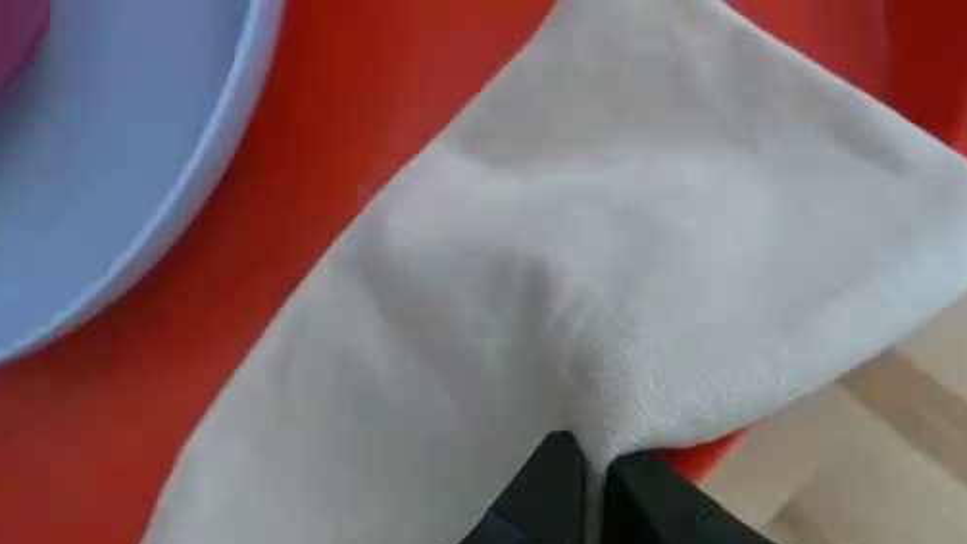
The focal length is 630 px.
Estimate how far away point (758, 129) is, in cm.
14.1
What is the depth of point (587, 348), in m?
0.114
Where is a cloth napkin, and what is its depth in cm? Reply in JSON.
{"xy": [675, 229], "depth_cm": 12.8}
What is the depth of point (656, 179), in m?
0.140
